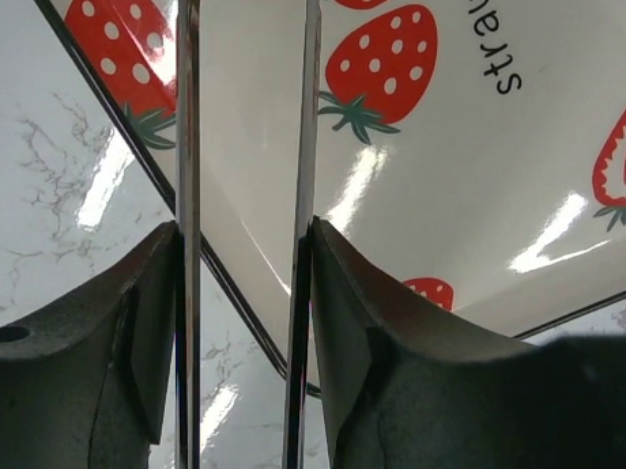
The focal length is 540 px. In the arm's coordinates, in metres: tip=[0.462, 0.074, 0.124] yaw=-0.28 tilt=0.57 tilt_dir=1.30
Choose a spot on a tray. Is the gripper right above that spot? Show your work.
Tray: at (496, 152)
Going straight down, the gripper lands at: (247, 137)
Gap right in the picture ≈ 0.119 m
Gap up in the picture ≈ -0.008 m
Picture right, in the arm's axes = (cos(yaw), sin(yaw)) = (cos(-0.28), sin(-0.28)) = (0.961, -0.276)
Picture up, in the arm's axes = (-sin(yaw), cos(yaw)) = (0.276, 0.961)
Move = gap right × picture right + gap up × picture up = 0.119 × (0.961, -0.276) + (-0.008) × (0.276, 0.961) = (0.112, -0.041) m
Goal = tip + move = (0.462, 0.074) + (0.112, -0.041) = (0.574, 0.033) m
Distance to move = √(0.112² + (-0.041)²) = 0.119 m
Lined up (within 0.02 m)? 0.119 ≥ 0.02, so no
